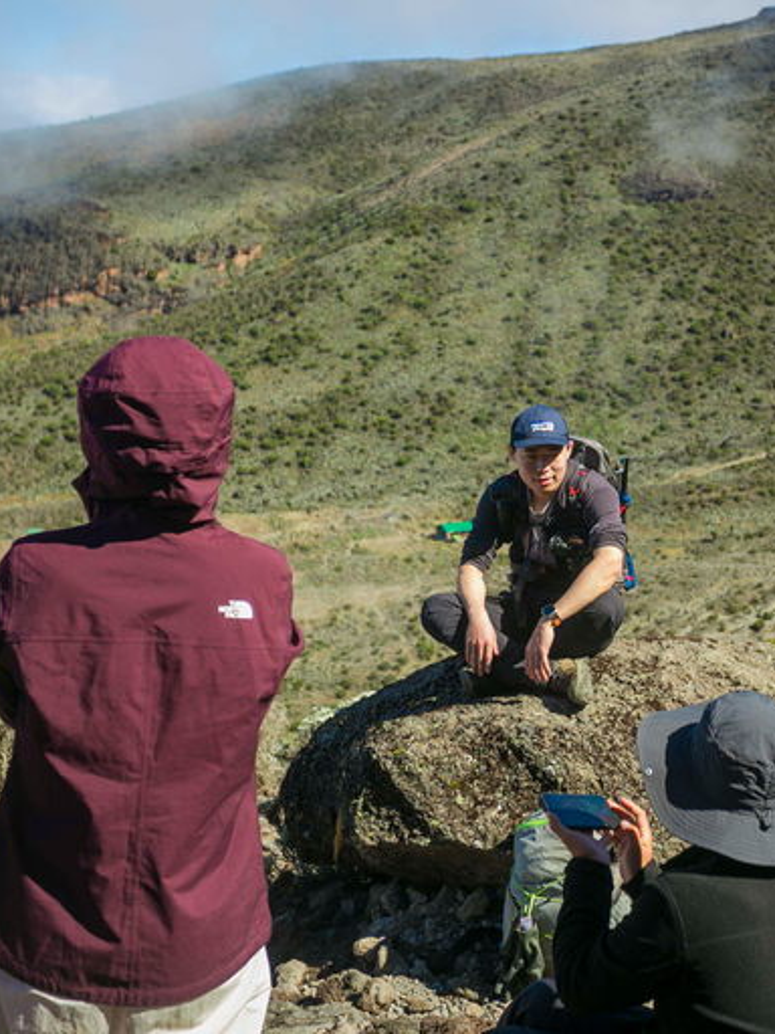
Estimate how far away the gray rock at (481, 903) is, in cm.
460.5
